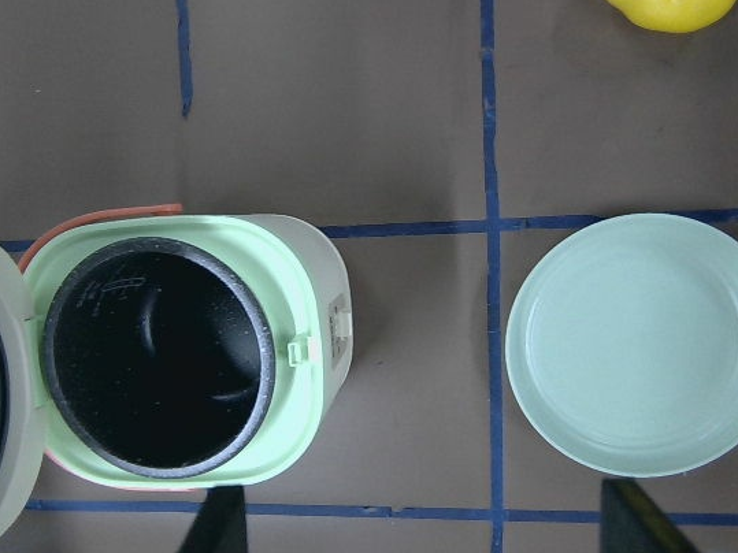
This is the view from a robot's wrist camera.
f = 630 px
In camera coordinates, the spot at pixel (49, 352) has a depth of 37cm.
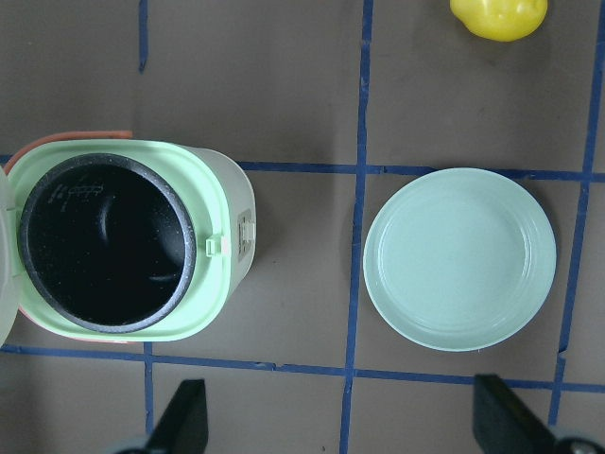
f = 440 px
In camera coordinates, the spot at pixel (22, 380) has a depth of 56cm.
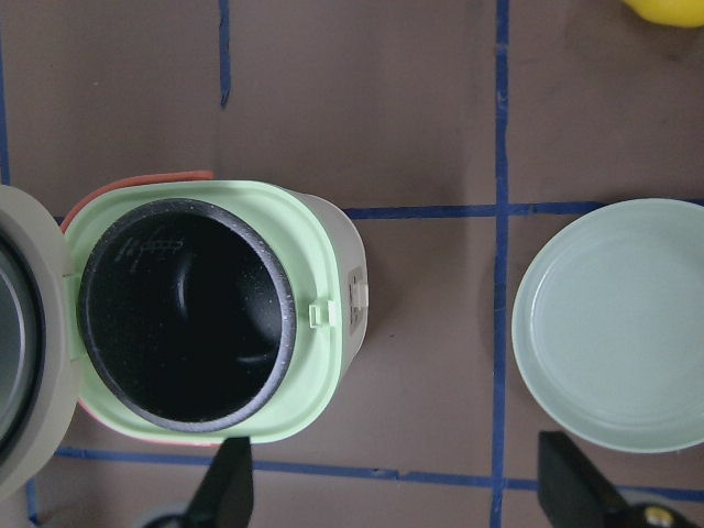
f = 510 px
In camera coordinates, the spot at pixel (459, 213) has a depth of 44cm.
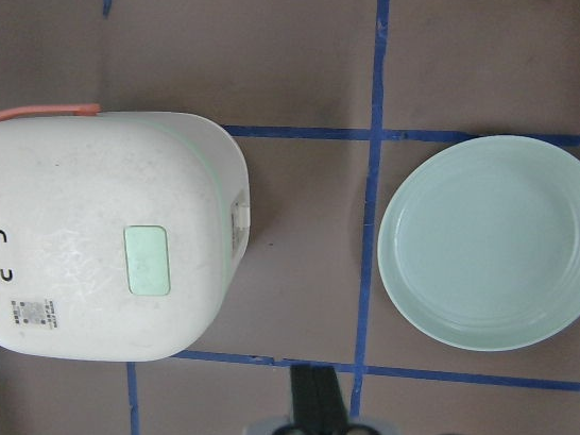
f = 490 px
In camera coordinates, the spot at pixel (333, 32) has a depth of 42cm.
